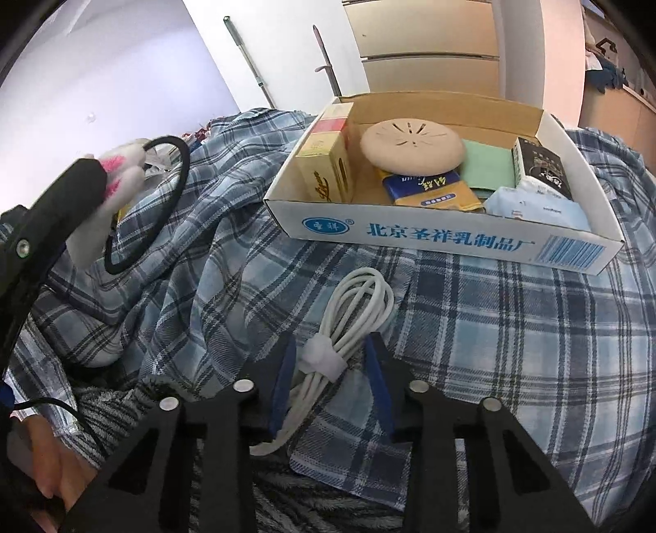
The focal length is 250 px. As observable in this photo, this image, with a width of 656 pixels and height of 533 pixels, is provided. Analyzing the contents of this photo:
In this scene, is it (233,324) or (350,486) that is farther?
(233,324)

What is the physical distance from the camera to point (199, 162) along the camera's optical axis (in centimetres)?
26.6

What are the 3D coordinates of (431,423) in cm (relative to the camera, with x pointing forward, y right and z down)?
(5.8, 3.0, 4.2)

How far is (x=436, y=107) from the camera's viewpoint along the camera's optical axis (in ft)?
0.680

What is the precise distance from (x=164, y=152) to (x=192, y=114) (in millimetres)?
2862

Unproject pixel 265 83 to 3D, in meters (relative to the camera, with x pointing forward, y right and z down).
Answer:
(1.209, -0.381, -1.192)

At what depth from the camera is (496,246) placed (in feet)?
0.396

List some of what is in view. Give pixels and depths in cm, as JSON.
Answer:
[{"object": "cardboard box", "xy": [447, 239], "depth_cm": 13.1}, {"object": "plaid blanket", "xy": [472, 311], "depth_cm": 12.2}]

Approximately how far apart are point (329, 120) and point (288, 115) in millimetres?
202

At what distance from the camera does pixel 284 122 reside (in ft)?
1.038

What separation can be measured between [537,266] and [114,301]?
0.350 m

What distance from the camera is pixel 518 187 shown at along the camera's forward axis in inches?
5.28

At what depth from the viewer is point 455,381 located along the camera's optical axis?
0.346ft

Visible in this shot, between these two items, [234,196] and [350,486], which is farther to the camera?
[234,196]

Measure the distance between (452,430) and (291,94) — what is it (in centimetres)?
169.8

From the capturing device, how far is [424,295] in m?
0.136

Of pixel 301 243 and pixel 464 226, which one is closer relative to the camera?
pixel 464 226

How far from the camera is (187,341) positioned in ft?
0.541
